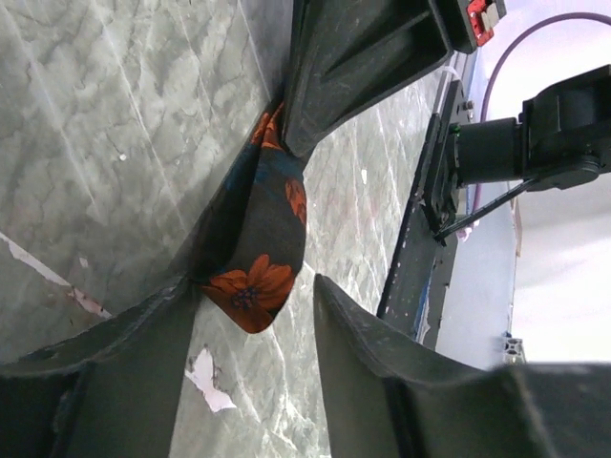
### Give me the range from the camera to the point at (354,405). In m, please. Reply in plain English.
Seen from the camera, the point at (354,405) lies at a depth of 0.075 metres.

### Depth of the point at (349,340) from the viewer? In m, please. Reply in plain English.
From the viewpoint of this photo, the point at (349,340) is 0.086 metres away.

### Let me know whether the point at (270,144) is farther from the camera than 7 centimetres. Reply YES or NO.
YES

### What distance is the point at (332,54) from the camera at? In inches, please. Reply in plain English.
The range from the camera to the point at (332,54) is 6.8 inches.

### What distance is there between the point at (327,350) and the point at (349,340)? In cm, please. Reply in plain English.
The Euclidean distance from the point at (327,350) to the point at (349,340) measures 2.3 centimetres.

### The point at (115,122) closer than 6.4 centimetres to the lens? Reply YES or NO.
NO

